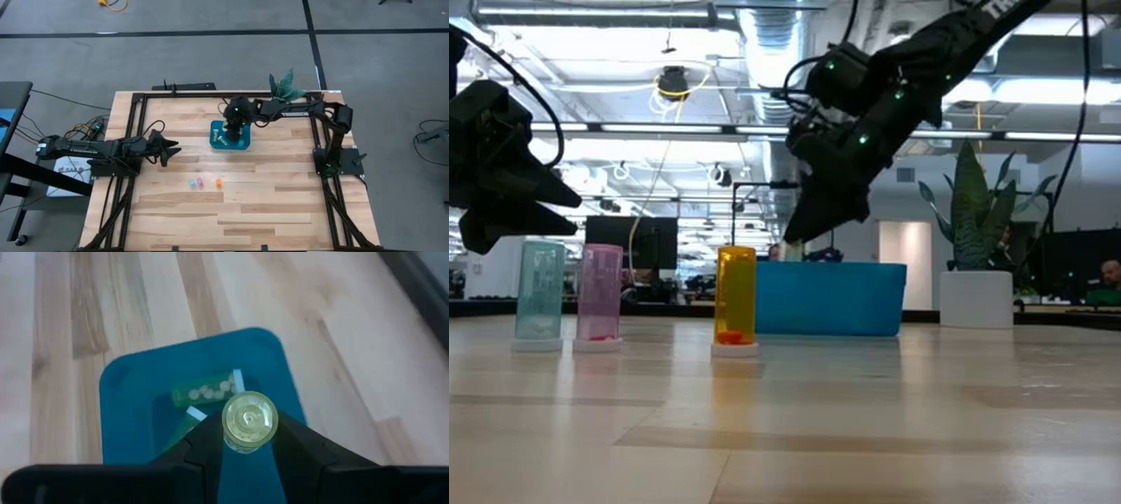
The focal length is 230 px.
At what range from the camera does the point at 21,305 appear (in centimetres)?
26.6

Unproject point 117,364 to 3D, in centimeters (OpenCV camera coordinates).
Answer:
(-7.5, -1.0, 15.8)

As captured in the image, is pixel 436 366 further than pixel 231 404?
Yes

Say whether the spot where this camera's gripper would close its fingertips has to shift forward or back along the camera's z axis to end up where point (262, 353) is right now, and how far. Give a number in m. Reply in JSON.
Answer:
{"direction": "forward", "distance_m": 0.065}

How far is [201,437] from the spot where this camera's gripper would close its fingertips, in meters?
0.039

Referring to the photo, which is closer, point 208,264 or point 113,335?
point 113,335

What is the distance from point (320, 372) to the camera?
0.217 m

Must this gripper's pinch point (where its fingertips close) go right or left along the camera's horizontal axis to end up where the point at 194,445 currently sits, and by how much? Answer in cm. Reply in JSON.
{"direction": "left", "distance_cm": 2.0}

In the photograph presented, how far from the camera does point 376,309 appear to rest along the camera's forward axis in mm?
236

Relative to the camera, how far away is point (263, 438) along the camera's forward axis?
0.090 m

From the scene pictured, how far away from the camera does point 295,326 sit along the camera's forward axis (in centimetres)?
23.5

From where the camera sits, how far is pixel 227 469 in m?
0.192

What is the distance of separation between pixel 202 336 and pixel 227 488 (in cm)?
14.6

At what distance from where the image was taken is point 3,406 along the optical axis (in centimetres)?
22.3

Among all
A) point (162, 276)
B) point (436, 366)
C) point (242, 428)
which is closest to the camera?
point (242, 428)

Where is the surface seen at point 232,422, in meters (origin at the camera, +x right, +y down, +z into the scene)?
(0.003, 0.018, 0.092)

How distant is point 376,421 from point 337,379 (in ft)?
0.159

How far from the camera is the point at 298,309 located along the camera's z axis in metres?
0.242

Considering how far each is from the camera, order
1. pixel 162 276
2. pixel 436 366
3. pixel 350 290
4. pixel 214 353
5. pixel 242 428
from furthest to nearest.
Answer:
pixel 162 276
pixel 350 290
pixel 436 366
pixel 214 353
pixel 242 428

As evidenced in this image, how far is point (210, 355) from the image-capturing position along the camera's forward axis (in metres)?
0.175

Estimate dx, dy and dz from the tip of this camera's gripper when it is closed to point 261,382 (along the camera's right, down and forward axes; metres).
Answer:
(0.022, -0.016, 0.102)

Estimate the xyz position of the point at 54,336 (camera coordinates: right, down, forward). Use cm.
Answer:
(-18.8, -4.7, 24.8)

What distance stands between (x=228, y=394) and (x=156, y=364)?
0.065 meters

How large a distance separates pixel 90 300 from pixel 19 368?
10.3 centimetres

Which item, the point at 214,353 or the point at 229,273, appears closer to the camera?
the point at 214,353

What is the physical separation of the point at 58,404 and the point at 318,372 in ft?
0.832

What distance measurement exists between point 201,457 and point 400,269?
0.990 feet
